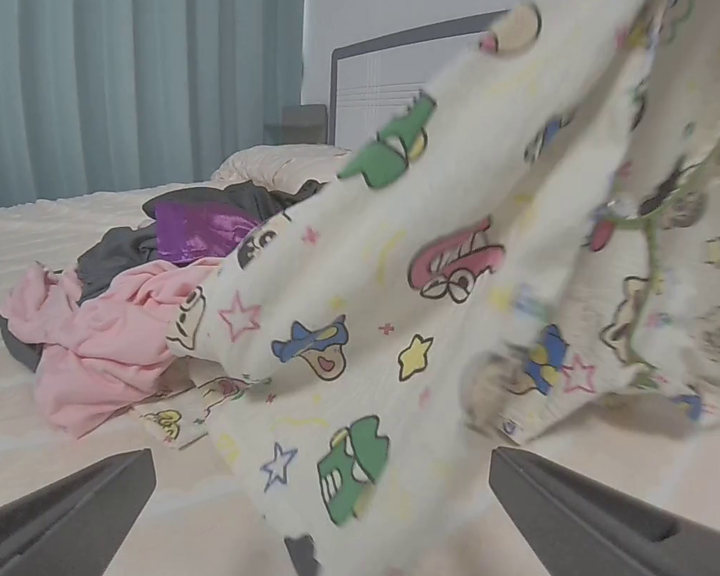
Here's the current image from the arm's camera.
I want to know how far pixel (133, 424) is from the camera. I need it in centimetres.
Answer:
It's 21.9 cm away.
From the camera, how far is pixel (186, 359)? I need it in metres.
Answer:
Depth: 0.252 m.
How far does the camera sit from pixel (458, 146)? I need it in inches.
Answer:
Approximately 5.3 in.
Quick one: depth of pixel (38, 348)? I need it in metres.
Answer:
Close to 0.252 m.
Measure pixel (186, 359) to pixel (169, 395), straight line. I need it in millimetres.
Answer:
I get 31 mm.
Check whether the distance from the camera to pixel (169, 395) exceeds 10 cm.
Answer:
yes
